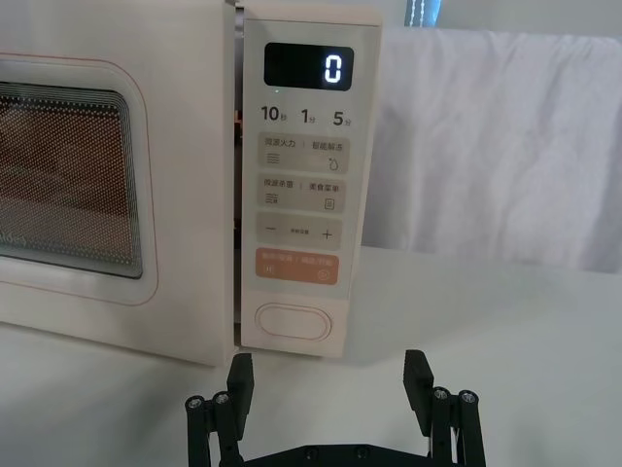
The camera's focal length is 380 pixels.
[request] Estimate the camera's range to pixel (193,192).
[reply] I'd estimate 23.7 centimeters.
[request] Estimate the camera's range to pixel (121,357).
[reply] I'd estimate 29.7 centimeters.
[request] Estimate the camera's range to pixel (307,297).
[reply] I'd estimate 27.8 centimeters.
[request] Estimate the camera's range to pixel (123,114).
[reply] I'd estimate 22.7 centimeters.
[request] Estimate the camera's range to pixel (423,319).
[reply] I'd estimate 38.2 centimeters.
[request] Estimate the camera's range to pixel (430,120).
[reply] I'd estimate 56.0 centimeters.
